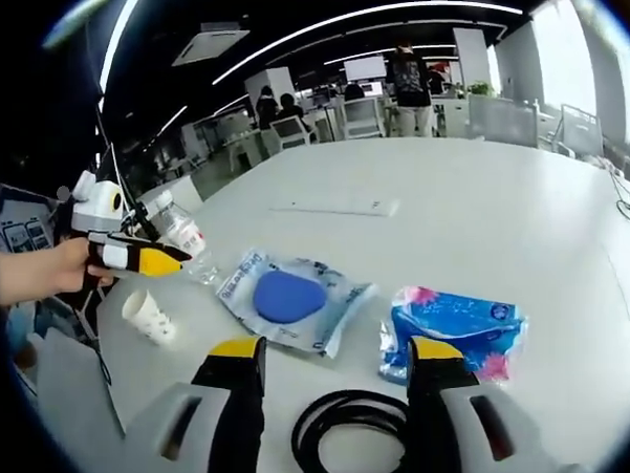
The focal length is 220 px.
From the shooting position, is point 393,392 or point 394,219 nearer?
point 393,392

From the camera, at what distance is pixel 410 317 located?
0.563 feet

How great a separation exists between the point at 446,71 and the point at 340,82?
280.8 centimetres

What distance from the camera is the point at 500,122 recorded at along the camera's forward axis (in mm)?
1068

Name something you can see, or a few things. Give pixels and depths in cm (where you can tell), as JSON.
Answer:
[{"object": "bottle", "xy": [182, 232], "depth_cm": 30.5}, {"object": "paper cup", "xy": [149, 316], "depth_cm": 23.8}, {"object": "sponge packet", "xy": [343, 313], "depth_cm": 21.8}, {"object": "white table", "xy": [481, 206], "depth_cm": 31.9}, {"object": "cable coil", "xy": [350, 436]}, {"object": "flat white strip", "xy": [334, 206], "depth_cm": 45.5}]

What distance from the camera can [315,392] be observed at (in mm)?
172

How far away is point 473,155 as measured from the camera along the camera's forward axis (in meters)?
0.510

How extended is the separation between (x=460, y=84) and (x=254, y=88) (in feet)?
15.395

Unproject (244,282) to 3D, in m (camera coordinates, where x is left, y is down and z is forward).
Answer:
(0.107, 0.069, 0.318)

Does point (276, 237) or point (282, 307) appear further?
point (276, 237)

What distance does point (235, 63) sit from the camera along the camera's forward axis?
3542 mm

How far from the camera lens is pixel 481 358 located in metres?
0.133

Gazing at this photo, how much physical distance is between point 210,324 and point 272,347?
0.117m

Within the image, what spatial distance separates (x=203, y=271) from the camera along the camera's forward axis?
0.349 metres

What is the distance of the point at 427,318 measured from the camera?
0.620ft

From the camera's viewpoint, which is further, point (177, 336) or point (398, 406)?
point (177, 336)

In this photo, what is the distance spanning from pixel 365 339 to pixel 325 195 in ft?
1.190

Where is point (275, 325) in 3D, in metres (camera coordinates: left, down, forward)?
(0.048, 0.104, 0.243)
